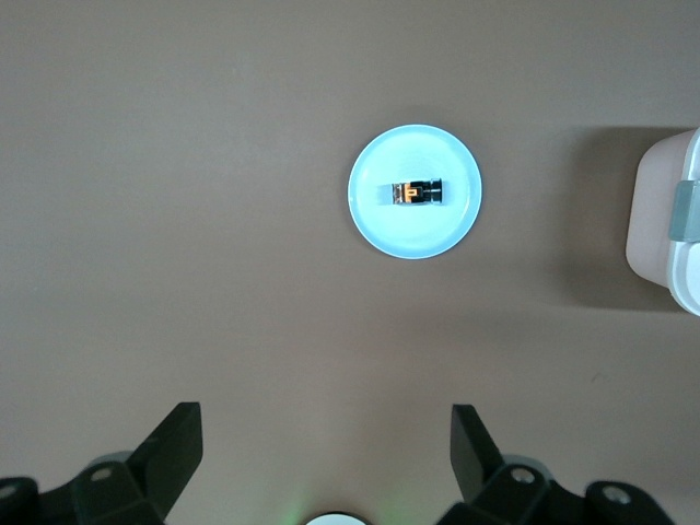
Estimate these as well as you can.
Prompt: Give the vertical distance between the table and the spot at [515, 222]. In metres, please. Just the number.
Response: 0.000

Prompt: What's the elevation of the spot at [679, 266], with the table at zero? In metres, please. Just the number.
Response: 0.149

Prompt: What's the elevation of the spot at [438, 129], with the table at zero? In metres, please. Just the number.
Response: 0.018

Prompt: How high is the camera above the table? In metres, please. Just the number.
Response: 0.623

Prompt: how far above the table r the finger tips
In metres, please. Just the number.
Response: 0.472

